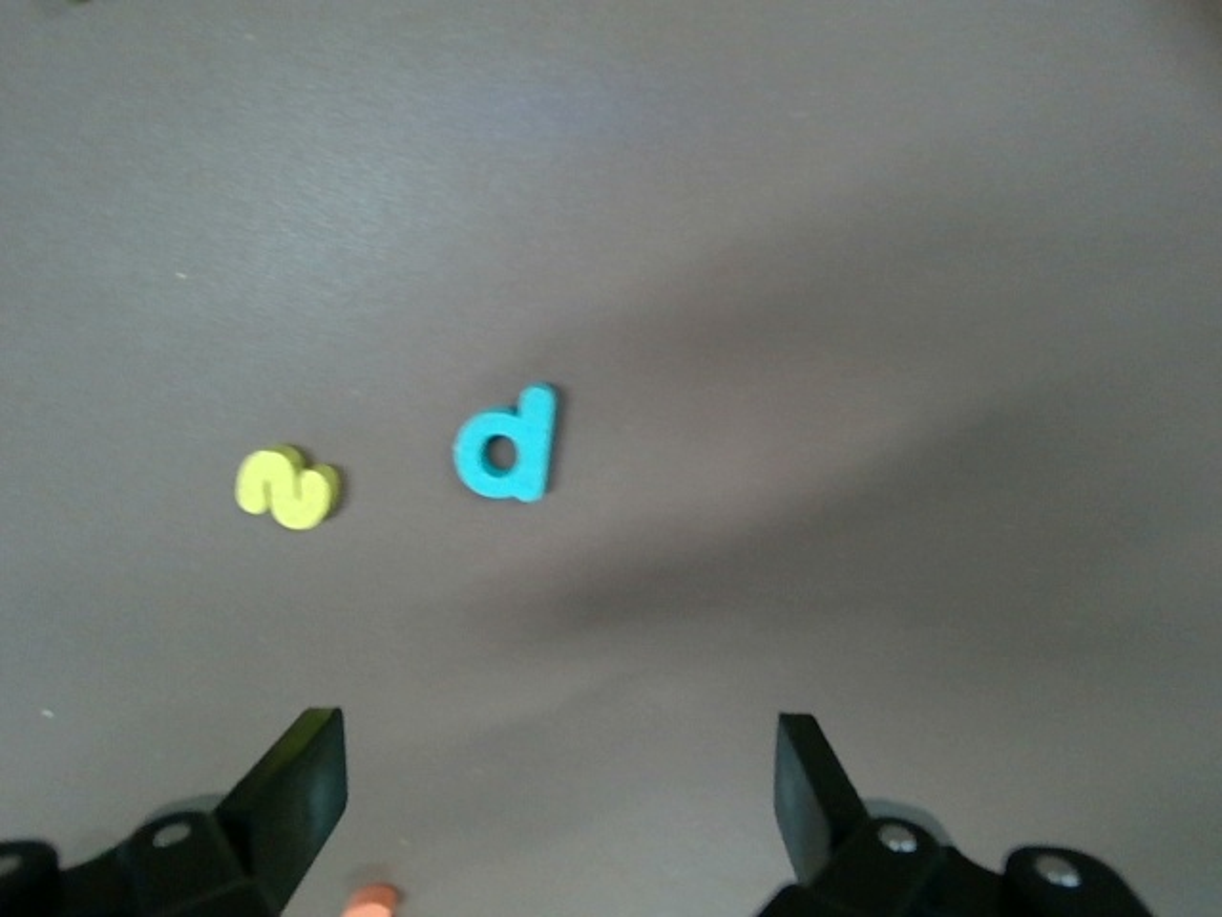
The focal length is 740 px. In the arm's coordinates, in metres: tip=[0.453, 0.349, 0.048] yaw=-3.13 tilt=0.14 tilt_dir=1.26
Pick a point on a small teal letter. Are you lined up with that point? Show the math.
Small teal letter: at (527, 428)
Where the gripper would land: (585, 616)
Gap right in the picture ≈ -0.013 m
Gap up in the picture ≈ 0.058 m
Picture right, in the arm's axes = (cos(yaw), sin(yaw)) = (cos(-3.13), sin(-3.13)) = (-1.000, -0.012)
Picture up, in the arm's axes = (-sin(yaw), cos(yaw)) = (0.012, -1.000)
Move = gap right × picture right + gap up × picture up = -0.013 × (-1.000, -0.012) + 0.058 × (0.012, -1.000) = (0.014, -0.058) m
New position = tip + move = (0.453, 0.349) + (0.014, -0.058) = (0.467, 0.291) m
Length of the move = √(0.014² + (-0.058)²) = 0.060 m
Lined up (within 0.02 m)? 0.060 ≥ 0.02, so no
